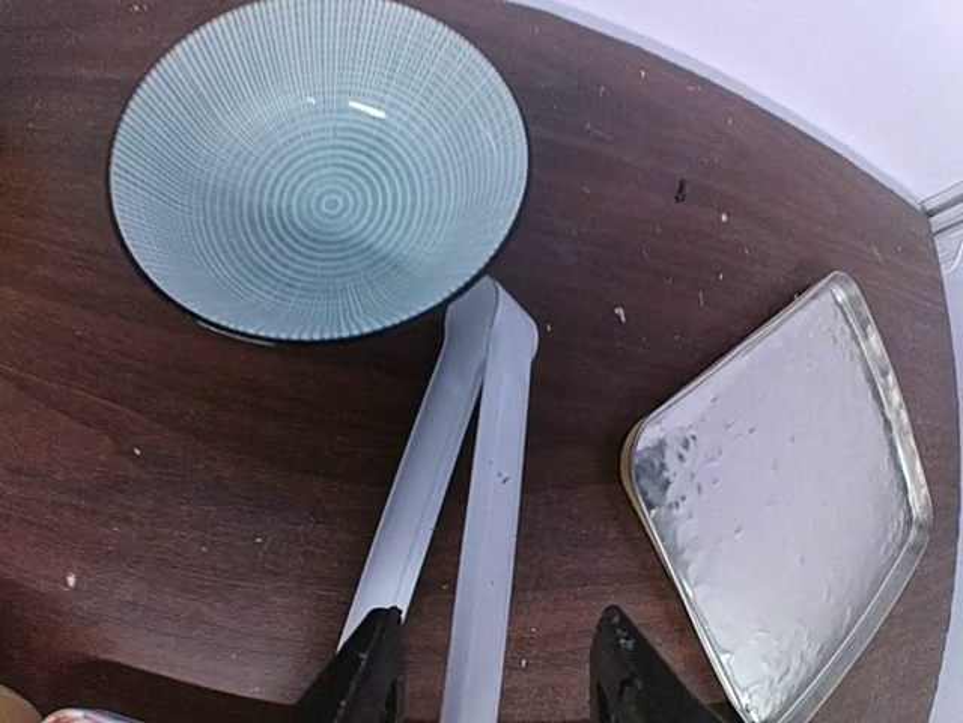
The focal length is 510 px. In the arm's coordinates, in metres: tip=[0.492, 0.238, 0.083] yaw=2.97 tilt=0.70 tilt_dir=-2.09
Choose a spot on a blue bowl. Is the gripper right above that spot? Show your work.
Blue bowl: at (319, 158)
Going straight down, the gripper lands at: (438, 574)
Error right in the picture ≈ -0.045 m
Error up in the picture ≈ 0.133 m
Picture right, in the arm's axes = (cos(yaw), sin(yaw)) = (cos(2.97), sin(2.97)) = (-0.985, 0.171)
Picture up, in the arm's axes = (-sin(yaw), cos(yaw)) = (-0.171, -0.985)
Move = error right × picture right + error up × picture up = -0.045 × (-0.985, 0.171) + 0.133 × (-0.171, -0.985) = (0.022, -0.139) m
New position = tip + move = (0.492, 0.238) + (0.022, -0.139) = (0.514, 0.099) m
Length of the move = √(0.022² + (-0.139)²) = 0.141 m
Lined up (within 0.02 m)? 0.141 ≥ 0.02, so no
